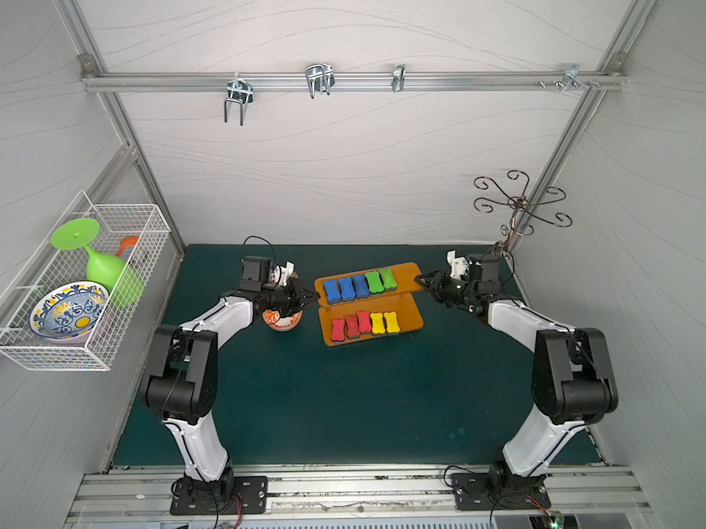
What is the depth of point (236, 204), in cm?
112.3
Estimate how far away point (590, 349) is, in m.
0.51
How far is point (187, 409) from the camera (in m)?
0.50
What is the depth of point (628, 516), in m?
0.73
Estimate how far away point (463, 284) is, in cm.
83.8
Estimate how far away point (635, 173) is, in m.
0.77
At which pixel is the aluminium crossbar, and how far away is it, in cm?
(579, 83), 75.2 cm
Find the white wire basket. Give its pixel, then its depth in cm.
(86, 293), 64.0 cm
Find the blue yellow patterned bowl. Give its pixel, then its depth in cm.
(72, 310), 64.0 cm
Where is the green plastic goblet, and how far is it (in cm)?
(77, 233), 59.2 cm
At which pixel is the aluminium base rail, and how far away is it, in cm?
(293, 495), 76.7 cm
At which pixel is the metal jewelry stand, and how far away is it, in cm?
(521, 209), 89.4 cm
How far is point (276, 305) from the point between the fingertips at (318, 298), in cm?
13.8
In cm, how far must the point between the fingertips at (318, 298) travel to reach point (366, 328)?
17.5
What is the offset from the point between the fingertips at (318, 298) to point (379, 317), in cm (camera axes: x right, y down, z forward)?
17.4, 5.9, 9.1
